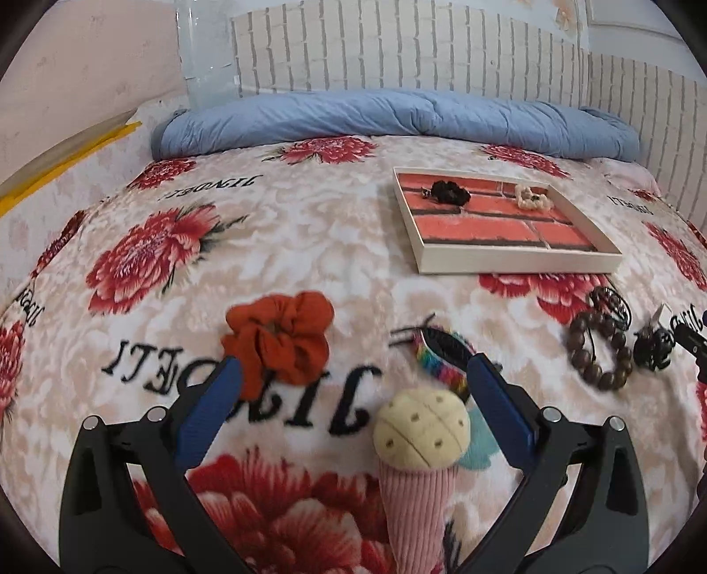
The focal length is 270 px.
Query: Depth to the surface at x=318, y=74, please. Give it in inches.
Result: 37.1
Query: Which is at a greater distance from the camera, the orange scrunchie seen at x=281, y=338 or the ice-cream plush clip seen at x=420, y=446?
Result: orange scrunchie
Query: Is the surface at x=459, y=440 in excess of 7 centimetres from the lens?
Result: yes
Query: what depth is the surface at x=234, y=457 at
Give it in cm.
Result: 14.1
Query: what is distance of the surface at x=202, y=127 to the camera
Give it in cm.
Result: 71.7
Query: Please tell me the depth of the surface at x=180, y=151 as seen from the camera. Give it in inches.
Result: 29.7
